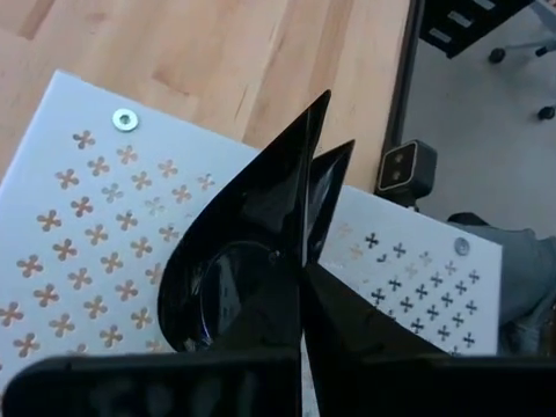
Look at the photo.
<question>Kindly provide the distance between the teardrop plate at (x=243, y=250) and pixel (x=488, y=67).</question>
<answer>About 209.6 centimeters</answer>
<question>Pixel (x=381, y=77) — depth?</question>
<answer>About 40.8 centimeters</answer>
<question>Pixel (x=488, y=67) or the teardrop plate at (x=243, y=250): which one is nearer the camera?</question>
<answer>The teardrop plate at (x=243, y=250)</answer>
